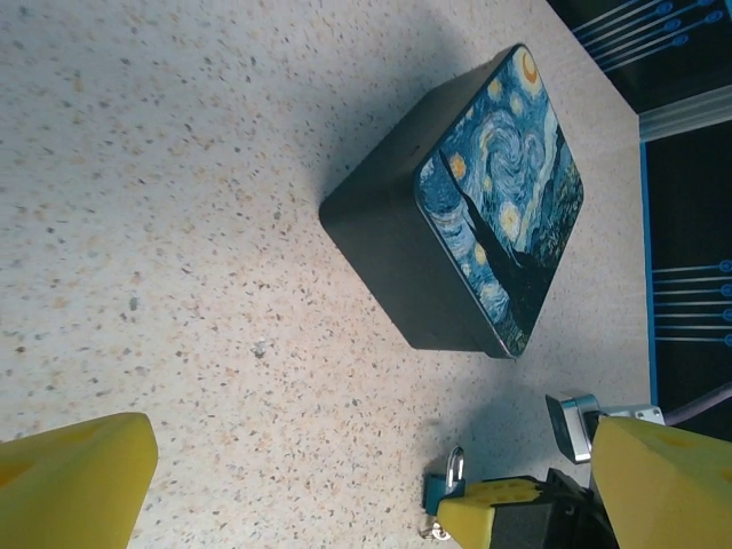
**How much approach distance remains between the fingertips and the box at (x=458, y=229) in cm?**
14.4 cm

**The box at (x=458, y=229) sits on which side of the fingers, left or right?**
Right

**Distance from the jaw tips to the metallic glint at (x=432, y=531) along the approach axis in cm?**
12.2 cm

**Gripper needs to face the metallic glint at (x=432, y=531). What's the shift across and up/down in cm?**
Right by 4.2 cm; down by 22.0 cm

